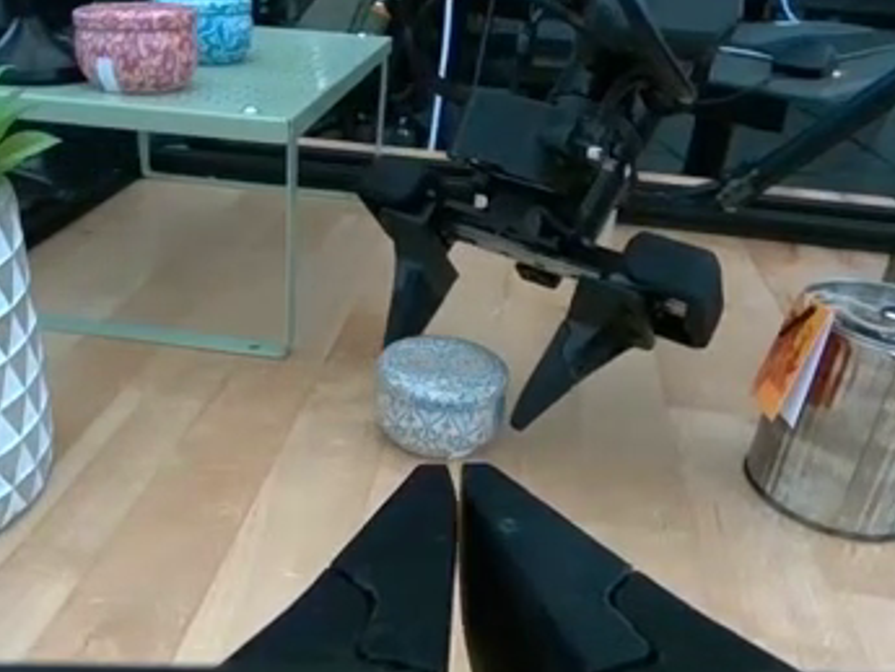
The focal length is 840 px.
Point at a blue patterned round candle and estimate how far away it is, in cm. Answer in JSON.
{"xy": [442, 374], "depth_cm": 38.2}
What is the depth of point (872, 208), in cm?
71.4
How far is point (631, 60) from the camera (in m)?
0.351
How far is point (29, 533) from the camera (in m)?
0.327
